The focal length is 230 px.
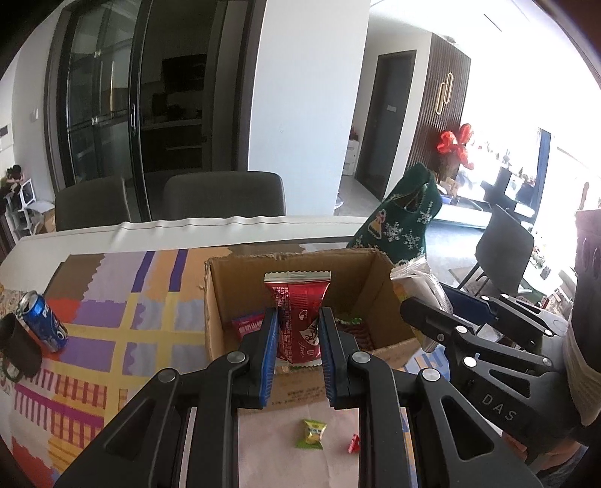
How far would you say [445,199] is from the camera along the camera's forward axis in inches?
82.70

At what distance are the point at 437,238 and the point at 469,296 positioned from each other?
2.601 m

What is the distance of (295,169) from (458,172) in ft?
7.403

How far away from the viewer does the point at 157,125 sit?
7.772ft

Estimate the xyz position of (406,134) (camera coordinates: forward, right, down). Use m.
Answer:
(2.137, 1.233, -1.358)

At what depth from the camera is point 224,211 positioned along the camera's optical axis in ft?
2.117

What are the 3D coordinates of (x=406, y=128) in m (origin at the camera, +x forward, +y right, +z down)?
(2.123, 1.231, -1.433)

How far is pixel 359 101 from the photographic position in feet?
9.844

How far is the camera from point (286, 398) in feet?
0.697

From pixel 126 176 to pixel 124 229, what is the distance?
256.0 cm

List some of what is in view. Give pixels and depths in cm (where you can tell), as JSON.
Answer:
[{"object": "small red-wrapped candy", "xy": [354, 444], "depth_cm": 21.2}, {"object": "green-wrapped candy", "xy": [312, 434], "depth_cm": 22.2}, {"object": "red snack packet", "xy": [299, 312], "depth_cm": 11.7}, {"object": "worktop", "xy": [113, 300], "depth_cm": 34.2}, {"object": "open cardboard box", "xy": [301, 390], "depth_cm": 20.4}, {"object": "blue soda can", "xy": [41, 321]}]

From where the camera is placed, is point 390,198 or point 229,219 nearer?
point 390,198

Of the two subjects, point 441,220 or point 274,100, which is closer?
point 274,100

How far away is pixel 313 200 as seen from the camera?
1.527 m

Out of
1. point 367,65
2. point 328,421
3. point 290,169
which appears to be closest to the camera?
point 328,421

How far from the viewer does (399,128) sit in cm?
244.0

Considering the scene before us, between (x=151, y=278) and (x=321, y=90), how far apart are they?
4.124 ft

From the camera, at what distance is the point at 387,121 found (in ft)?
9.013
